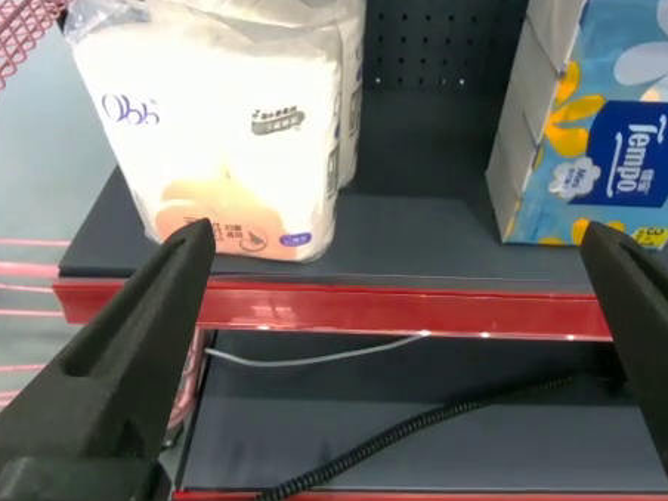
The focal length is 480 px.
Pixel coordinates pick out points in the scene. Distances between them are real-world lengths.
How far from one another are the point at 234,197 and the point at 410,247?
147mm

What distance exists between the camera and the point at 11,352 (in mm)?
937

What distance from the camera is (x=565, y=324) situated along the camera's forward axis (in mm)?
379

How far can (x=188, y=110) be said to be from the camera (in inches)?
12.07

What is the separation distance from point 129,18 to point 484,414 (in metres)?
0.671

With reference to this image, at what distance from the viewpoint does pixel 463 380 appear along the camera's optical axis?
0.754m

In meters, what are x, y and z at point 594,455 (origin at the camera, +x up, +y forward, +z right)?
(-0.295, 0.675, 0.374)

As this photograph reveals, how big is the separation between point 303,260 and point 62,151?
121.7cm

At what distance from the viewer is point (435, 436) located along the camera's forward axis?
702 millimetres

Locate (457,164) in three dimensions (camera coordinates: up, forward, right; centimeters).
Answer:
(8.4, 47.3, 12.2)

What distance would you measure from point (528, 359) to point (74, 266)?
664mm

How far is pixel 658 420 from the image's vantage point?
91mm

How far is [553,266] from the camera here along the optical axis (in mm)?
384

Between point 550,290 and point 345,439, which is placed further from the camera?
point 345,439

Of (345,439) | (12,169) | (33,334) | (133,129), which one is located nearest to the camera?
(133,129)

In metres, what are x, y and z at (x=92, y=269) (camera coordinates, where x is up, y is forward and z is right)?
(-0.015, 0.394, -0.190)

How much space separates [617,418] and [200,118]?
729 millimetres

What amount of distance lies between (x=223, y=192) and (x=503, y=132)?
0.236 m

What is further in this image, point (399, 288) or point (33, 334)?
point (33, 334)

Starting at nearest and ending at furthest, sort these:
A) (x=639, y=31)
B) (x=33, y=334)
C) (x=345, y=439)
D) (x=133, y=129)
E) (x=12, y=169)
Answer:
(x=639, y=31), (x=133, y=129), (x=345, y=439), (x=33, y=334), (x=12, y=169)

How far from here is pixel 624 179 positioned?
1.120 ft

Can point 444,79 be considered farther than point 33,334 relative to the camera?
No

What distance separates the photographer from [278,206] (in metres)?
0.348
